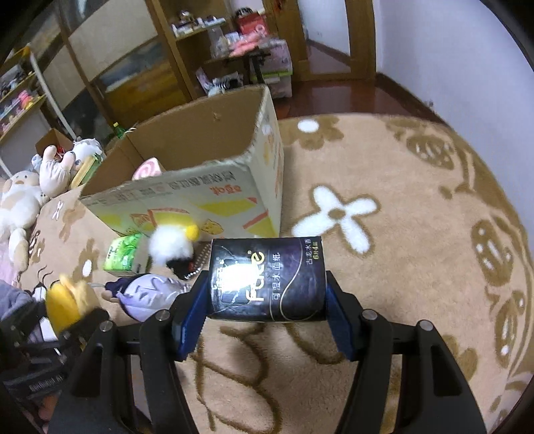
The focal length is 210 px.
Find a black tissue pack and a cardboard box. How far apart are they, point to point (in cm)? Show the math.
Black tissue pack: at (260, 279), depth ≈ 9.9 cm
Cardboard box: at (219, 150), depth ≈ 28.3 cm
Gap across the image ≈ 14.8 cm
Depth gap = 28.3 − 9.9 = 18.4 cm
Distance = √(gap across the image² + depth gap²) = √(14.8² + 18.4²) = 23.6 cm
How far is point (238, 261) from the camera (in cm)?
10.4
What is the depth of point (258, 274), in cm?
10.0
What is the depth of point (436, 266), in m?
0.15
